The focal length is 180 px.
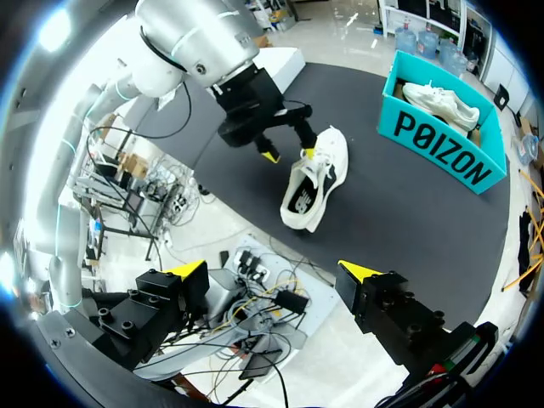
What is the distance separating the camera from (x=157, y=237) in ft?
5.844

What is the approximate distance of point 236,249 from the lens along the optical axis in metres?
1.251

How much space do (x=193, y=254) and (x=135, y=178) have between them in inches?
54.25

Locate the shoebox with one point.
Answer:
[442, 137]

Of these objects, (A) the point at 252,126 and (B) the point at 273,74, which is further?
(B) the point at 273,74

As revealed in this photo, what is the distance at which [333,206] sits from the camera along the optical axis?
0.445 m

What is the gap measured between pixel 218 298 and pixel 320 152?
1.018 metres

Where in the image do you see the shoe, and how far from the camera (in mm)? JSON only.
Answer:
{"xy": [314, 182], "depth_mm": 357}

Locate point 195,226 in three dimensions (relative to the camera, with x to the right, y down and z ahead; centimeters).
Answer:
(-74.0, 24.7, 159.6)

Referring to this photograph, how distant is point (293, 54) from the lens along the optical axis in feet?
1.765

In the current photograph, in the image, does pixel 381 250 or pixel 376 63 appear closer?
pixel 381 250

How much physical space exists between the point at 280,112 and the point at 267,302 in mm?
1127

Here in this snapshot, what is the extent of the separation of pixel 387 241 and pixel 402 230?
5.1cm

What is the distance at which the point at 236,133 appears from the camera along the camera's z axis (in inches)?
8.14

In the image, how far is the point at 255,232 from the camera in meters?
1.292

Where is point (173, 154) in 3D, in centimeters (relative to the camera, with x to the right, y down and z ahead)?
(-49.9, -23.2, 78.4)

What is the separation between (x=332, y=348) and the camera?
0.875 meters

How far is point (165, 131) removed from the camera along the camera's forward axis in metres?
0.909

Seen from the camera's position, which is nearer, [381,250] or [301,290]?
[381,250]
